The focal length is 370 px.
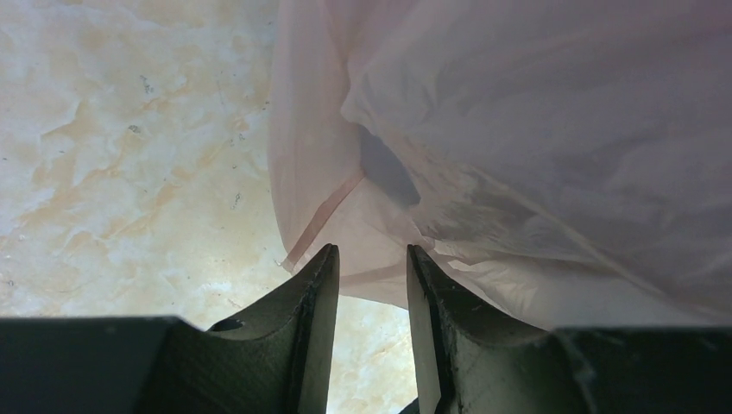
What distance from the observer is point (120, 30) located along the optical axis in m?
0.202

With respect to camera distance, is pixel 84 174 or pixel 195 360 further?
pixel 84 174

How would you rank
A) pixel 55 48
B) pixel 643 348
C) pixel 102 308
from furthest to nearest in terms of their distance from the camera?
pixel 102 308 → pixel 55 48 → pixel 643 348

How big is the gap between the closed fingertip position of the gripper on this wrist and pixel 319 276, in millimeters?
43

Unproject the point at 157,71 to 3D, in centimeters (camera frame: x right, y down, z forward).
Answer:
(-12.3, -7.8, 21.2)

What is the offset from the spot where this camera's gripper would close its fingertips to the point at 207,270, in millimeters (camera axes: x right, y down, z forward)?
(-106, 21, 89)

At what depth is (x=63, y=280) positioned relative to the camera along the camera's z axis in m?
0.205

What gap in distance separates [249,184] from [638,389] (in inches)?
9.38

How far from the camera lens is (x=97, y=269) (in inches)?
8.31

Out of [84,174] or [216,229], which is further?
[216,229]

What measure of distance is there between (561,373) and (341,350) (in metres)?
0.278

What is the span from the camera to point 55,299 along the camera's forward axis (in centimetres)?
20.4

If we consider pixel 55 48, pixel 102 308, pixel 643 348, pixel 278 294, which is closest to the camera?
pixel 643 348

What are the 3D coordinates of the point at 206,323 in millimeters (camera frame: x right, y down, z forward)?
(-108, 76, 242)

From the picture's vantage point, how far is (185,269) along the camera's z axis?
0.762ft

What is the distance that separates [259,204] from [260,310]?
17.3 centimetres

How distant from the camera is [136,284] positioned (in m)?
0.221

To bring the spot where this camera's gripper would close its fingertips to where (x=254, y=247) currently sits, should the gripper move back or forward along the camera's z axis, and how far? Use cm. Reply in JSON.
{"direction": "forward", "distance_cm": 10.0}

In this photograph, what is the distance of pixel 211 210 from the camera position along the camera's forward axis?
0.771 feet

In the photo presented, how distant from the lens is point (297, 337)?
2.93 inches

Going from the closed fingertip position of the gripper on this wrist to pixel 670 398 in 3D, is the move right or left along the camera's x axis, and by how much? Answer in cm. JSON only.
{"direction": "right", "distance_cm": 2.4}

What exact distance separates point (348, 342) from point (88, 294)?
0.175 meters

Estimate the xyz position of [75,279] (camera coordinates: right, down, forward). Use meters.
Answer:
(-0.167, 0.041, 0.207)

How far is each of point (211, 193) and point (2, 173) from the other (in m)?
0.099

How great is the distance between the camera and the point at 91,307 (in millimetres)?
212

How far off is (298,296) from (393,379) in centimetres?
25.9
